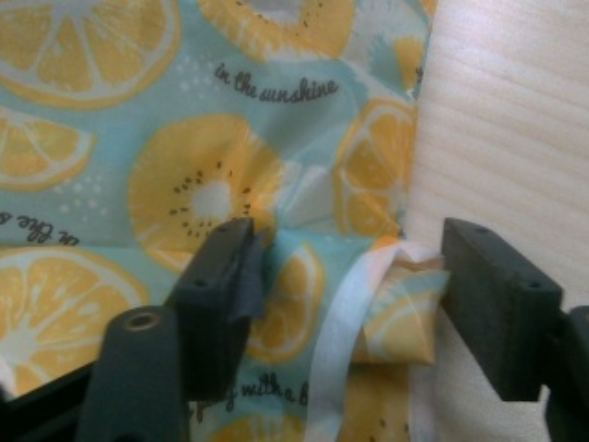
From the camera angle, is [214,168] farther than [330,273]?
Yes

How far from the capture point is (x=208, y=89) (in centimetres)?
13.7

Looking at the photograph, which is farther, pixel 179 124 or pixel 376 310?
pixel 179 124

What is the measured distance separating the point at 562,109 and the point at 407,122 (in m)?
0.060

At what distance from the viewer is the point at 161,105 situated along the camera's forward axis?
0.137 metres

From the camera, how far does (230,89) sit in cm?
13.6

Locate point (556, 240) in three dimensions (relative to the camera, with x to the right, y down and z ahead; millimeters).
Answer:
(81, 6, 120)

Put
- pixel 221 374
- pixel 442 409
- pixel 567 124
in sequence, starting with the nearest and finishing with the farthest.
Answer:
pixel 221 374 < pixel 442 409 < pixel 567 124

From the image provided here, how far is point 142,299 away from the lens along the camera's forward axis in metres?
0.105

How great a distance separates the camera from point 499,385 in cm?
7.2

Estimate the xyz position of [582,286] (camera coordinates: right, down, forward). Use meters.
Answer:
(0.085, 0.019, 0.114)

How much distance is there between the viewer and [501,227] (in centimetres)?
12.3

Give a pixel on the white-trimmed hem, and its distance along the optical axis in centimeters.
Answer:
(354, 304), 8.6 centimeters

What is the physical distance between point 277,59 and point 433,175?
0.065 meters

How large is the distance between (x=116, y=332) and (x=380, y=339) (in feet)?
0.167

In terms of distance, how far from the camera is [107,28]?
0.143m

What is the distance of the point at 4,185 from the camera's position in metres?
0.125

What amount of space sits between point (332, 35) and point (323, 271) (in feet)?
0.310
